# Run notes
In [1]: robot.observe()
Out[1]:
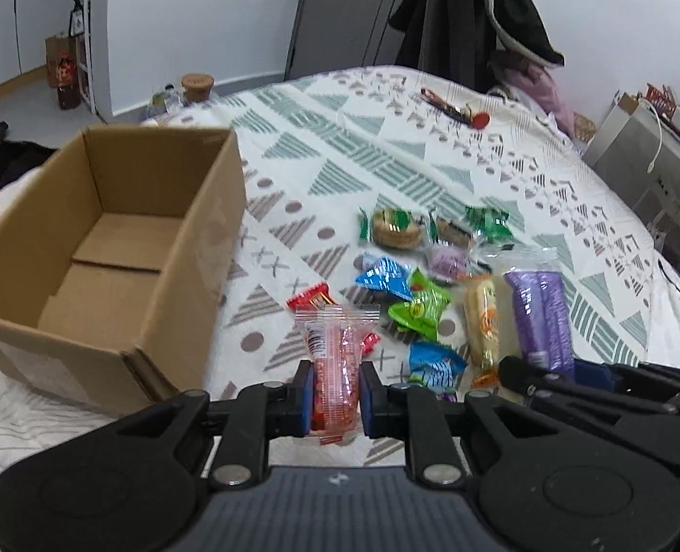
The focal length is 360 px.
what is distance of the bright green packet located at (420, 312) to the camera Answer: 26.0 centimeters
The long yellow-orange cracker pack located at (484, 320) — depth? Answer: 26.1 centimeters
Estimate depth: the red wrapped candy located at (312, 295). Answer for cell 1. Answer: 27.3 centimeters
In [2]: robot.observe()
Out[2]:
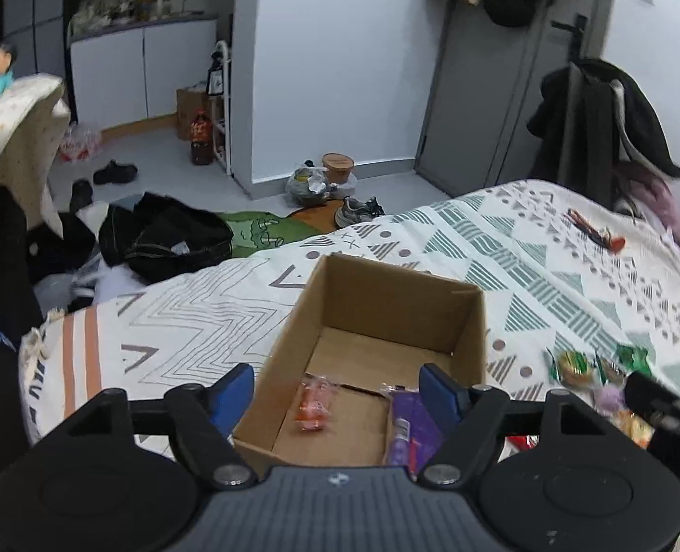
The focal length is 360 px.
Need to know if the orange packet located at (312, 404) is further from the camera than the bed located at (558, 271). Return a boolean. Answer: false
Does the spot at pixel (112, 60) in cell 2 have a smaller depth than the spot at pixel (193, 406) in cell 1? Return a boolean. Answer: false
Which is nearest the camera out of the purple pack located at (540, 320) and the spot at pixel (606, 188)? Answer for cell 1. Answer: the purple pack located at (540, 320)
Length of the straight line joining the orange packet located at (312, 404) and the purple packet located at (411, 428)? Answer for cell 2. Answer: 8.4 centimeters
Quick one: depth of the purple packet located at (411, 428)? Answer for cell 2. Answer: 25.5 centimeters
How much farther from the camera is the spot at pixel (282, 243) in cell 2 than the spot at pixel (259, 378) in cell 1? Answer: 100.0 centimeters
